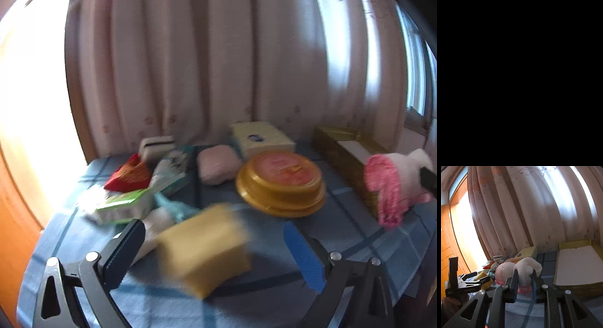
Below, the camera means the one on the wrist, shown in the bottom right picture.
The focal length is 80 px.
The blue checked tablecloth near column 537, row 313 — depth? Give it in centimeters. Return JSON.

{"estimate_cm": 12.3}

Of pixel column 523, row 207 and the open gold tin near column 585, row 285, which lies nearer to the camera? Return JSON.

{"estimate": "open gold tin near column 585, row 285"}

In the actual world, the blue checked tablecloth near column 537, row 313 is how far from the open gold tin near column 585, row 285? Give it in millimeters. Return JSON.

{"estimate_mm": 122}

